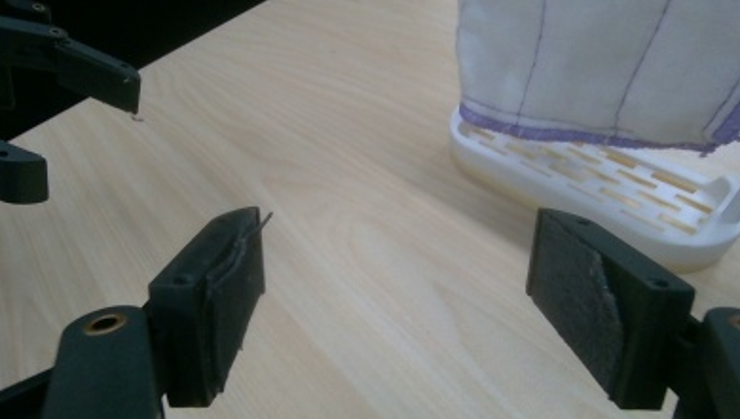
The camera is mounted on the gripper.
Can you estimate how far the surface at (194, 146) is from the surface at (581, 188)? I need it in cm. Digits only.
30.3
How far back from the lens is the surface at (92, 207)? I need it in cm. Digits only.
32.9
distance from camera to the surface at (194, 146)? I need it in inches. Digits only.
14.1
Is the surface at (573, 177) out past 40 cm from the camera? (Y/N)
N
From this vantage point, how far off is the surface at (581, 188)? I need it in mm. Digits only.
242
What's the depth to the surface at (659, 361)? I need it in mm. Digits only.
70
